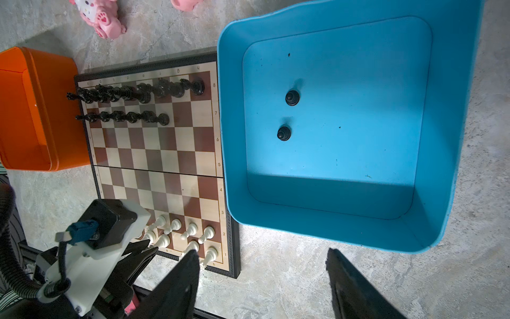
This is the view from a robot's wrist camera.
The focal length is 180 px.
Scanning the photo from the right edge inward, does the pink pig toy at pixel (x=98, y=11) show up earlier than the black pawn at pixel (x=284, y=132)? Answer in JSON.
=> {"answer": "no"}
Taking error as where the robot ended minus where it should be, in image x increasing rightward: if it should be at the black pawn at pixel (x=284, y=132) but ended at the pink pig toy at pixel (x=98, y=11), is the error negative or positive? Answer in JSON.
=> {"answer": "negative"}
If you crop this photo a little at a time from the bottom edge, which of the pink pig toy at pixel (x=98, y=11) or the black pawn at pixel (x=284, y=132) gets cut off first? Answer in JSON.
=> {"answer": "the black pawn"}
